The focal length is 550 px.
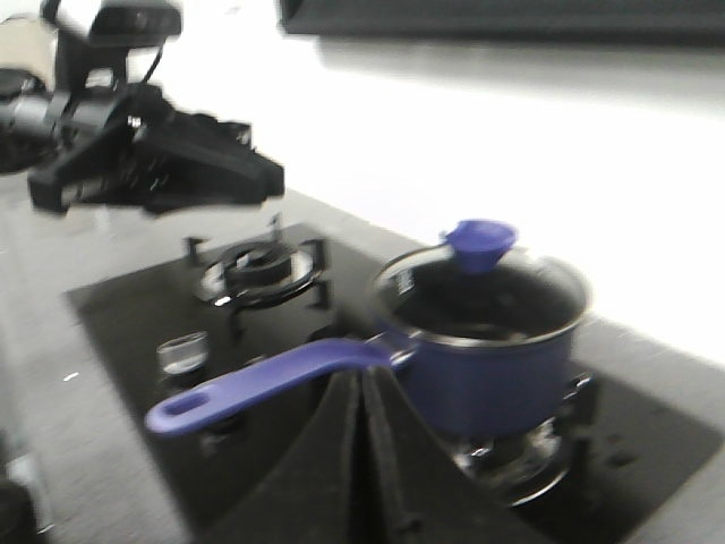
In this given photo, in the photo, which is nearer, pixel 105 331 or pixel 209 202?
pixel 209 202

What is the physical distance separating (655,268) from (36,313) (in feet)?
2.543

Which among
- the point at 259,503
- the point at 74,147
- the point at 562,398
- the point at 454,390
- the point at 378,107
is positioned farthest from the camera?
the point at 378,107

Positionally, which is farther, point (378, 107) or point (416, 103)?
point (378, 107)

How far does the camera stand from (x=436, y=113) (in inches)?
30.90

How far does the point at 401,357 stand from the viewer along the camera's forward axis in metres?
0.397

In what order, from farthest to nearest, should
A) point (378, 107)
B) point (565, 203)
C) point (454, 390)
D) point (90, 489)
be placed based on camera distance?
point (378, 107) → point (565, 203) → point (90, 489) → point (454, 390)

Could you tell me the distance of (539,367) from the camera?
391mm

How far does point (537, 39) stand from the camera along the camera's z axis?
557 mm

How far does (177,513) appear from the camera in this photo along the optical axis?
442 millimetres

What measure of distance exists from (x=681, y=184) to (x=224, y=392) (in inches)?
18.92

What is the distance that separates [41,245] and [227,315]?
48.2 centimetres

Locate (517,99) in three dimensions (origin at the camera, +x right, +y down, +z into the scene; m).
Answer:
(0.181, -0.194, 0.671)

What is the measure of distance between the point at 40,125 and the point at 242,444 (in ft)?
1.027

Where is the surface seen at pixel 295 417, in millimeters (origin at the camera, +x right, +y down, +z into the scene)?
(-70, 152, 537)

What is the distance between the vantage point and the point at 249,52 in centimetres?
115.6

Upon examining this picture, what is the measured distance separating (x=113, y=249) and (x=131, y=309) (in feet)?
0.794

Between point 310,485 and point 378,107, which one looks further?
point 378,107

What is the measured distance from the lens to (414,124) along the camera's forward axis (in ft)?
2.715

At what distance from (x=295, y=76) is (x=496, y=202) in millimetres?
511

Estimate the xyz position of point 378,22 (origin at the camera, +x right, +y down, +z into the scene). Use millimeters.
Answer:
(16, -316, 741)

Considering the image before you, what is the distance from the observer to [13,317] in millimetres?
752

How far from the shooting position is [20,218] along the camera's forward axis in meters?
1.129
